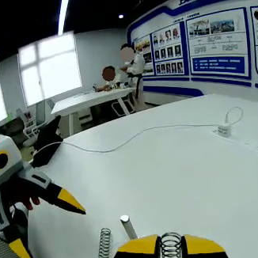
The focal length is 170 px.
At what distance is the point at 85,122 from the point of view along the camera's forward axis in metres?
4.213

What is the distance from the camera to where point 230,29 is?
1748mm

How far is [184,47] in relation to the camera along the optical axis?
271.4 centimetres

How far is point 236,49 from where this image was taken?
1.779 metres

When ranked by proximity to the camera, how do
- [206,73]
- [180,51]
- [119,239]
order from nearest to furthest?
[119,239] < [206,73] < [180,51]

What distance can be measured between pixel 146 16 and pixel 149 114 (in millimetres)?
3760

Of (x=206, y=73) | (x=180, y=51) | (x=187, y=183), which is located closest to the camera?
(x=187, y=183)

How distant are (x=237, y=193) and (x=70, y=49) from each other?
4.827 metres

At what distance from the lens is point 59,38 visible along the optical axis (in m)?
3.842

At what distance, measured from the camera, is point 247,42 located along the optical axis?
157.9 centimetres

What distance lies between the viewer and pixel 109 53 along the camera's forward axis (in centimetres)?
442.5

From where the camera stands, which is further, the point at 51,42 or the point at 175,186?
the point at 51,42

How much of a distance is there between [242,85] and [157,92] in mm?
2249

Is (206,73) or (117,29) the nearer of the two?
(206,73)

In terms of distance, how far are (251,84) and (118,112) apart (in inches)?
76.86

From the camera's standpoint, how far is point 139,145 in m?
0.505

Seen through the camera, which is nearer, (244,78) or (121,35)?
(244,78)

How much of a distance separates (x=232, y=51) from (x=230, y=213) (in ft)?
7.925

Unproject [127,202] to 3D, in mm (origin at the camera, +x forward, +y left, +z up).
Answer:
(292, 8, -135)

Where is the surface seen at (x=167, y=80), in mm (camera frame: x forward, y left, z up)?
(3481, -782, 1078)

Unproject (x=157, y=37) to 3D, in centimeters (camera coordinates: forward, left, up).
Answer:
(333.7, -48.9, 207.6)

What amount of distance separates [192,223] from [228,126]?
0.334 metres

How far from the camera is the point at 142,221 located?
0.239m
